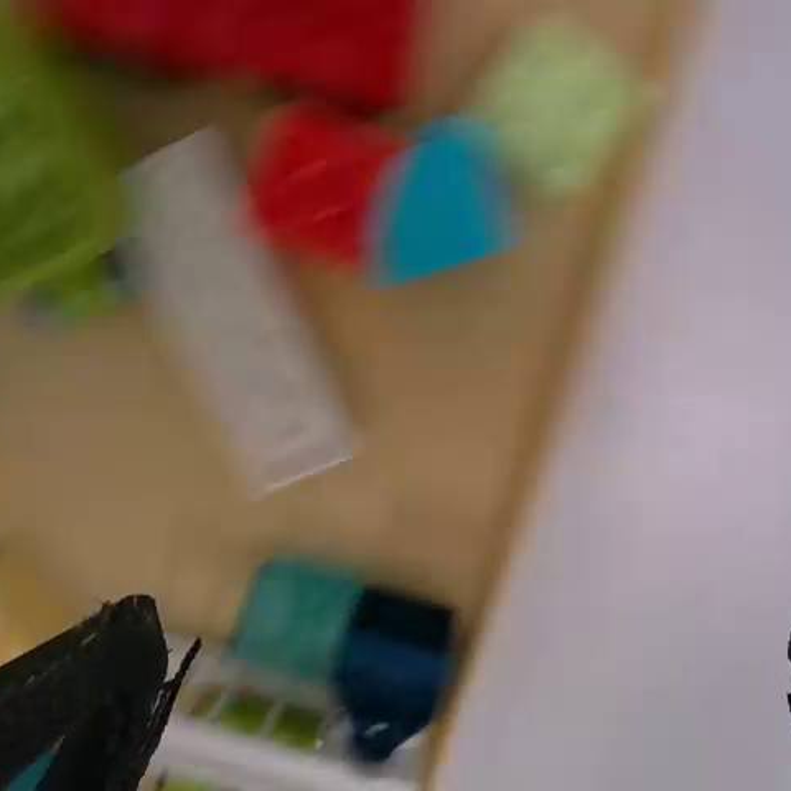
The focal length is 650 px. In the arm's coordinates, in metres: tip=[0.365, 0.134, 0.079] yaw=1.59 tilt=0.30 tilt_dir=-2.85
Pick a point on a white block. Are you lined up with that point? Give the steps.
White block: at (246, 315)
Going straight down, the gripper lands at: (502, 458)
Gap right in the image ~ -0.069 m
Gap up in the image ~ 0.044 m
Image right, in the arm's axes = (cos(yaw), sin(yaw)) = (cos(1.59), sin(1.59)) = (-0.019, 1.000)
Image up, in the arm's axes = (-sin(yaw), cos(yaw)) = (-1.000, -0.019)
Move = gap right * image right + gap up * image up = -0.069 * (-0.019, 1.000) + 0.044 * (-1.000, -0.019) = (-0.043, -0.070) m
New position = tip + move = (0.365, 0.134) + (-0.043, -0.070) = (0.322, 0.064) m
Distance to move = sqrt((-0.043)**2 + (-0.070)**2) = 0.082 m
Lined up (within 0.02 m)? 0.082 >= 0.02, so no
